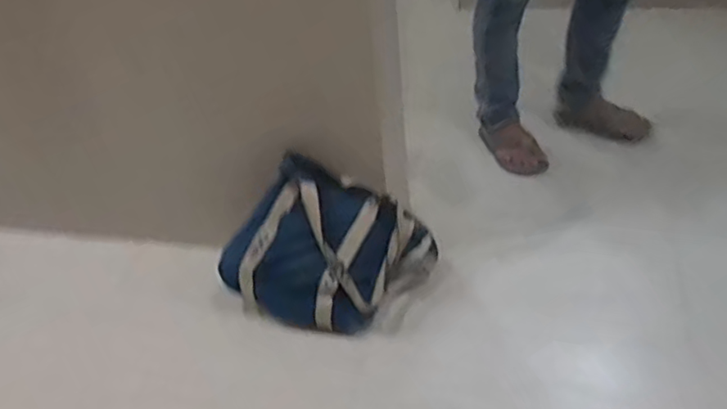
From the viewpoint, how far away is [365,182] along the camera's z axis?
4.246ft

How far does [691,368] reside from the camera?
117.9 cm

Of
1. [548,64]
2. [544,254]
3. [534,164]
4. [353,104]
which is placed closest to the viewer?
[353,104]

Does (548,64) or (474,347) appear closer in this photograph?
(474,347)

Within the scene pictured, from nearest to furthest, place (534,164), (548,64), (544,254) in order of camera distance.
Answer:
(544,254) < (534,164) < (548,64)

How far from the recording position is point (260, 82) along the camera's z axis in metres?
1.202

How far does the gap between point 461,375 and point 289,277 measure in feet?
1.258

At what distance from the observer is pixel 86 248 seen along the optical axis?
5.150 ft

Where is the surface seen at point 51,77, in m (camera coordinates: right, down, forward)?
(-0.649, -0.264, 1.309)

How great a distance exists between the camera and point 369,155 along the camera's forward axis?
4.112ft

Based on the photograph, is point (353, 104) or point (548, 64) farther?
point (548, 64)

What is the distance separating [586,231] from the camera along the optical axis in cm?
138.9

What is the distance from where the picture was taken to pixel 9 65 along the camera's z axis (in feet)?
4.250

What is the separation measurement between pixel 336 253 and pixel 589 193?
70.9 cm

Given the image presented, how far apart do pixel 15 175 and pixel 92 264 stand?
0.291 meters

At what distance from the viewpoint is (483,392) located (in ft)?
3.813

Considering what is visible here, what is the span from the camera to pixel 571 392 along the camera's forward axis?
3.903ft

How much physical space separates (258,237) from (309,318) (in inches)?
7.58

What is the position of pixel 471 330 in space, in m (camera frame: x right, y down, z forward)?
(0.216, 0.252, 1.262)

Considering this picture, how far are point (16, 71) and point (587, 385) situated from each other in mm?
1307

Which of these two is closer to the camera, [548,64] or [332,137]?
[332,137]

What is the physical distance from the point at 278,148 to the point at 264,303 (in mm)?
324

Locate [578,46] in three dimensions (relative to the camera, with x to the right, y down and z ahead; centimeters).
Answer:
(55.0, -40.5, 161.3)
